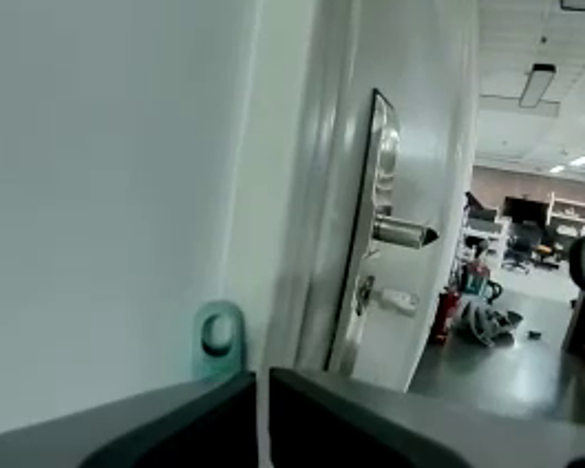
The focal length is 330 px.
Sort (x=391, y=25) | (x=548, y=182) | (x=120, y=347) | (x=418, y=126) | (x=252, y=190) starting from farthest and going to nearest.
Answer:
1. (x=548, y=182)
2. (x=418, y=126)
3. (x=391, y=25)
4. (x=252, y=190)
5. (x=120, y=347)

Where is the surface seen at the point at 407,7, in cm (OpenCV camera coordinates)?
(14.5, -27.3, 34.5)

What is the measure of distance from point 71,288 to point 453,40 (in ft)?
3.161

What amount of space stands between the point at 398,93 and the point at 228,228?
1.015 feet

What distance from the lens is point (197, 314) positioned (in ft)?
0.494

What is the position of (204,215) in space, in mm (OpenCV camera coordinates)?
(-37, -8, 137)

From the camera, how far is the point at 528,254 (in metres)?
5.770

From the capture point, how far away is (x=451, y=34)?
702mm

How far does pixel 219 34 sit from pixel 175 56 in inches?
1.02

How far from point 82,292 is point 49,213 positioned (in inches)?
1.17

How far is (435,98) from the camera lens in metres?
0.596

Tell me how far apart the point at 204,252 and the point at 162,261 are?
2.2cm

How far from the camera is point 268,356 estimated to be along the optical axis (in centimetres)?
16.2

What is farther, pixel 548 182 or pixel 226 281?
pixel 548 182

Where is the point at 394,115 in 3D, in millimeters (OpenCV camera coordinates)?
(107, -121, 327)

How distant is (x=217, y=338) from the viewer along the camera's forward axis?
155 mm

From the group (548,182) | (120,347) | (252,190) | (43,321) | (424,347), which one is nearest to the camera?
(43,321)

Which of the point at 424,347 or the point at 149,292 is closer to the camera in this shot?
the point at 149,292

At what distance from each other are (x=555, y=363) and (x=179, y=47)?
3.313 meters

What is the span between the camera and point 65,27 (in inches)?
2.76

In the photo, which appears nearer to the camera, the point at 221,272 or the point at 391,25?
the point at 221,272

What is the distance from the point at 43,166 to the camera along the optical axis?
77 mm

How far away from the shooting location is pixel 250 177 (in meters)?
0.143
